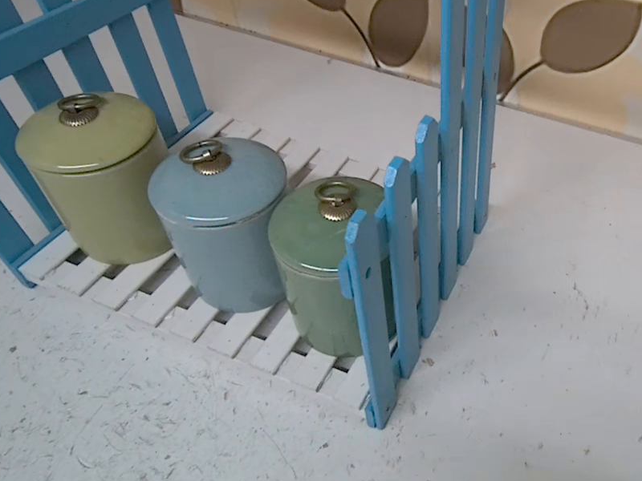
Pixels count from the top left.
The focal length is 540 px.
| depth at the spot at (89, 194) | 41.4 centimeters |
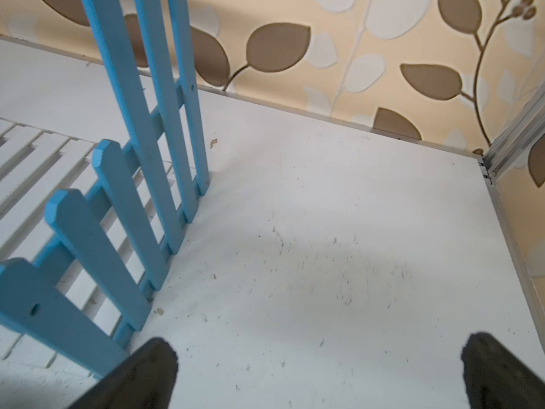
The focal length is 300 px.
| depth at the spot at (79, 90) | 48.7 centimeters |
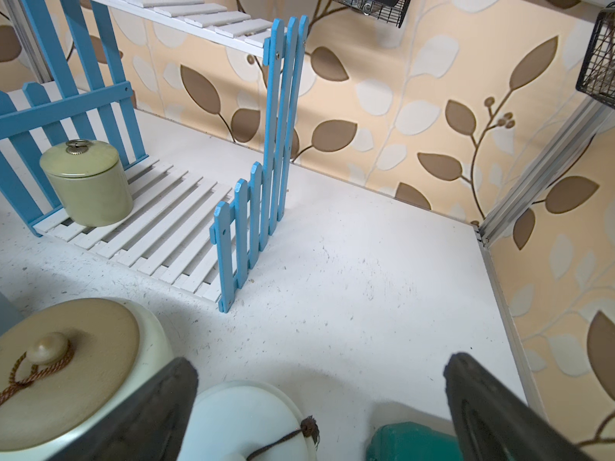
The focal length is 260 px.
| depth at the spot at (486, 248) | 59.9 centimeters |
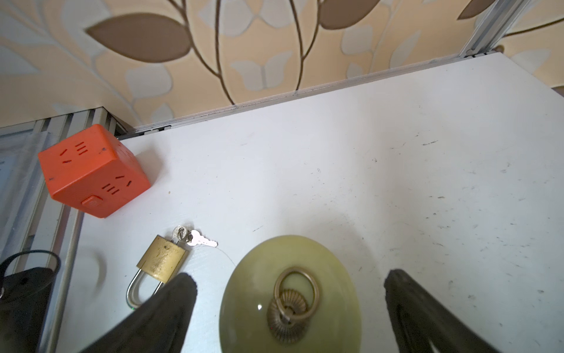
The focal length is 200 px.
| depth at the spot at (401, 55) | 39.9 centimeters |
